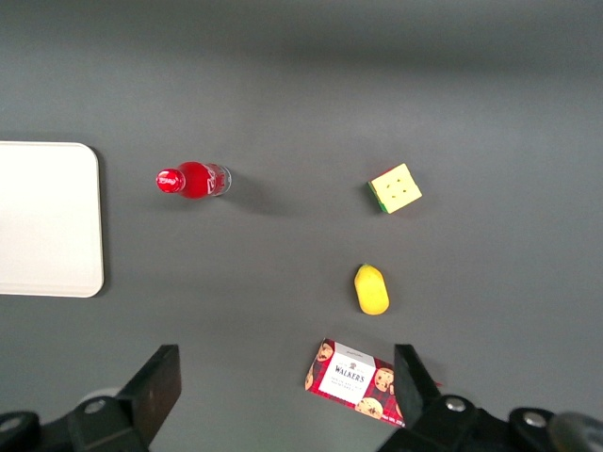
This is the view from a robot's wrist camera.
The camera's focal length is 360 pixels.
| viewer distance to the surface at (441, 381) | 24.5in |
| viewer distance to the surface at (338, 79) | 22.5in |
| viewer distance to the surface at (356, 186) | 23.2in |
